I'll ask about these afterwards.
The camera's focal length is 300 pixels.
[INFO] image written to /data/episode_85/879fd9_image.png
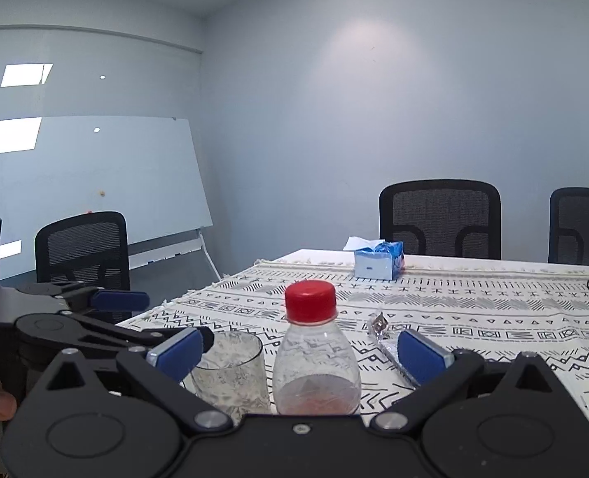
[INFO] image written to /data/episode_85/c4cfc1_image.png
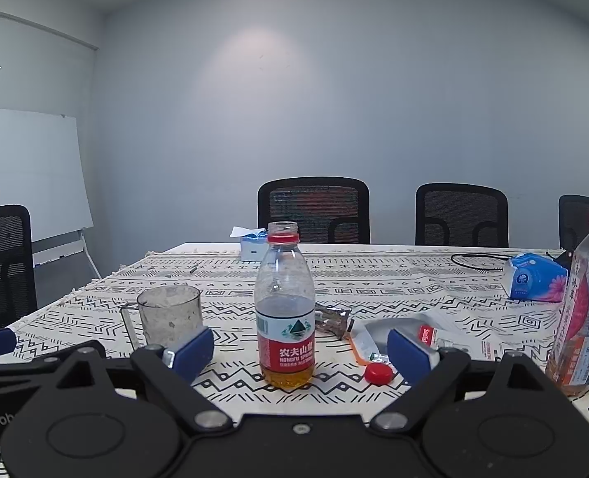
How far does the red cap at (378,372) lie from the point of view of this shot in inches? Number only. 12.3
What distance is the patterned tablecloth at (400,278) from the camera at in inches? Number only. 27.2
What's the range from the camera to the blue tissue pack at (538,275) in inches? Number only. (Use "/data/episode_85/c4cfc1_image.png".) 18.8
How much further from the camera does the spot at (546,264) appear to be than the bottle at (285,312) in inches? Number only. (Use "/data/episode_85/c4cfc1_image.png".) 7.0
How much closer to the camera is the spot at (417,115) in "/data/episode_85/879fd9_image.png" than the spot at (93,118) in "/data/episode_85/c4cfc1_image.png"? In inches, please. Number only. 15.8
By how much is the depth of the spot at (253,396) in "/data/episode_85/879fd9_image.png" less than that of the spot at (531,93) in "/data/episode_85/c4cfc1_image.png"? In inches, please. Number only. 48.3
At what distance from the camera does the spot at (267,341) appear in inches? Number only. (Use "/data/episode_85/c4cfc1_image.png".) 12.1
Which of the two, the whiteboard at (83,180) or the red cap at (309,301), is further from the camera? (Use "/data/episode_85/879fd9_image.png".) whiteboard
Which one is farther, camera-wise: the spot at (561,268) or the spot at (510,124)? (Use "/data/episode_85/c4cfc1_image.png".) spot at (510,124)
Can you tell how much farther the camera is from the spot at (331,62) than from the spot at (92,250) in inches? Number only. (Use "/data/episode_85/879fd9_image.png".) 35.0
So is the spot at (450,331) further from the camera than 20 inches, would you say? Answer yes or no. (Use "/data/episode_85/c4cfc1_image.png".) No.
